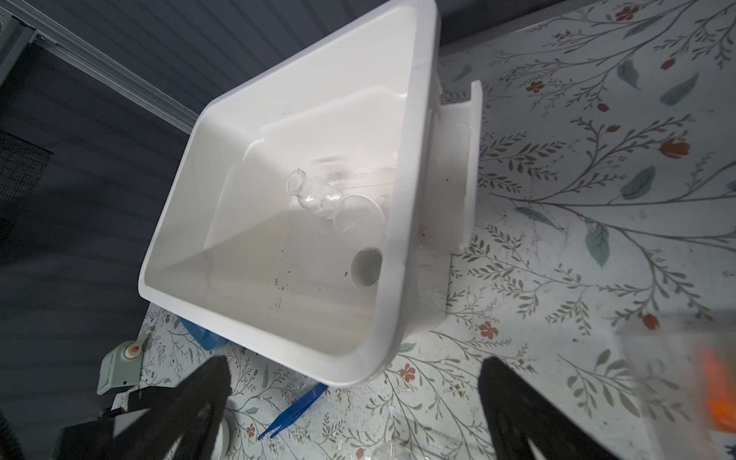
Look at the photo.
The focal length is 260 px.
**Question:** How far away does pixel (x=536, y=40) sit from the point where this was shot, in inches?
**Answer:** about 11.7 inches

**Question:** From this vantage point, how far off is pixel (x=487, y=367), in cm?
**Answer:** about 9.3 centimeters

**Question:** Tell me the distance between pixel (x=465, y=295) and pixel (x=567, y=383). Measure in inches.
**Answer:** about 3.7 inches

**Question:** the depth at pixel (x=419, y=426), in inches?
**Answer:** about 9.7 inches

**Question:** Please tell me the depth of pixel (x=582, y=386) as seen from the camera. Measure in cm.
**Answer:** about 19.5 centimeters

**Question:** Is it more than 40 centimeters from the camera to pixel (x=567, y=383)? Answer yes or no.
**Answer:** no

